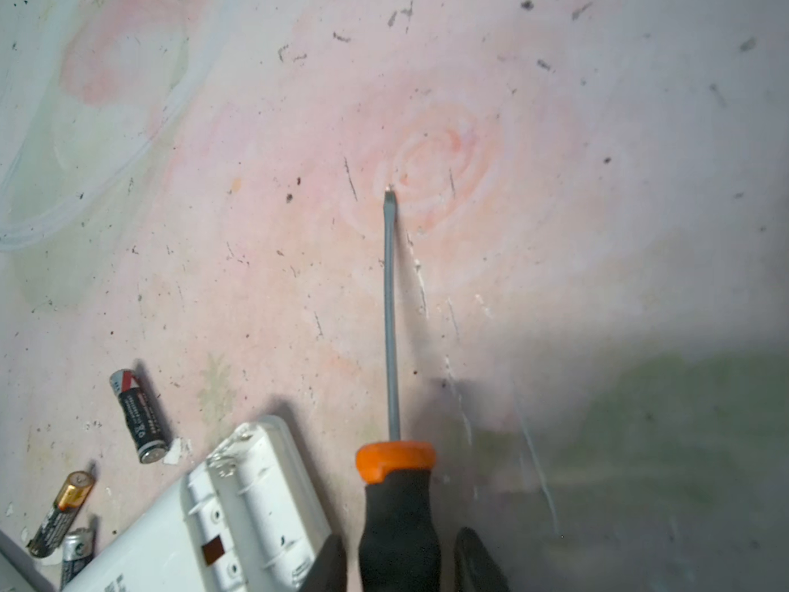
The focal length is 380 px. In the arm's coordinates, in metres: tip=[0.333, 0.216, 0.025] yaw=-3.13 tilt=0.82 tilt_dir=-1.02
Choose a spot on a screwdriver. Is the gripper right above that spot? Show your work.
Screwdriver: at (393, 461)
Spot straight below the gripper: (391, 552)
Error right in the picture: about 0.004 m
Error up in the picture: about 0.021 m
Picture right, in the arm's axes = (cos(yaw), sin(yaw)) = (cos(-3.13), sin(-3.13)) = (-1.000, -0.012)
Picture up, in the arm's axes = (-sin(yaw), cos(yaw)) = (0.012, -1.000)
Move = error right * picture right + error up * picture up = 0.004 * (-1.000, -0.012) + 0.021 * (0.012, -1.000) = (-0.004, -0.021) m
New position = tip + move = (0.333, 0.216) + (-0.004, -0.021) = (0.329, 0.195) m
Distance to move = sqrt((-0.004)^2 + (-0.021)^2) = 0.021 m
Lined up (within 0.02 m)? 0.021 >= 0.02, so no
